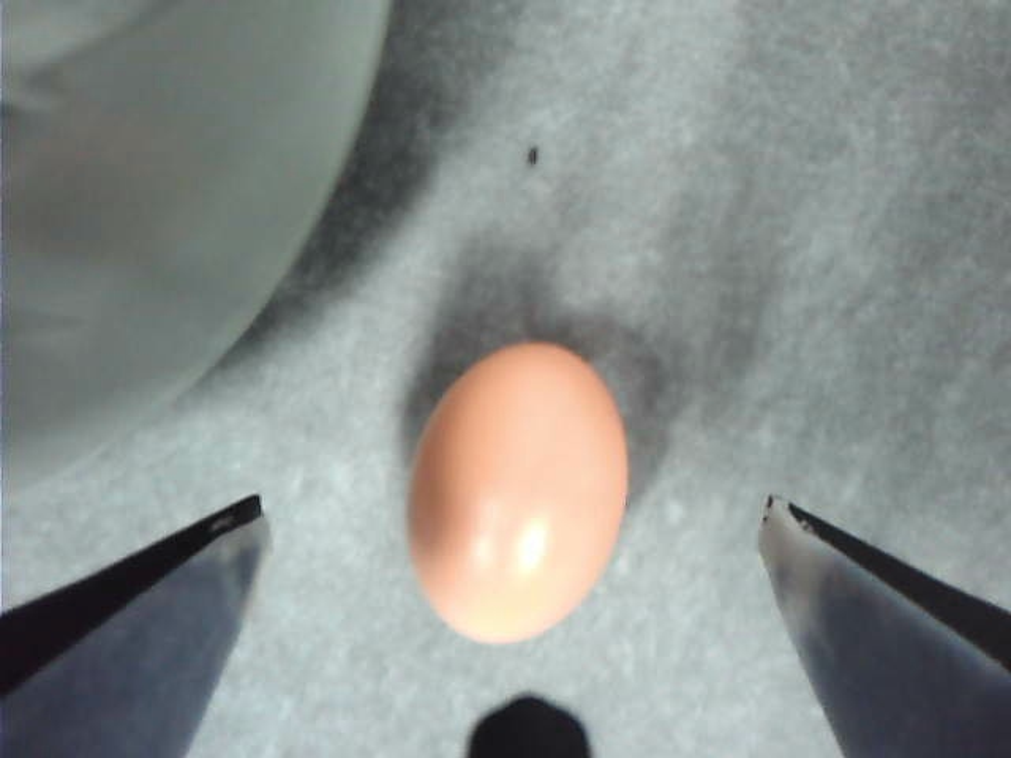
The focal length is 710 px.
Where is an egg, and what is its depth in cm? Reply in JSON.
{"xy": [522, 458], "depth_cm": 13.1}
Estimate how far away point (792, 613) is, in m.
0.12
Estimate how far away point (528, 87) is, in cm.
16.0
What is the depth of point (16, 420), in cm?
12.0
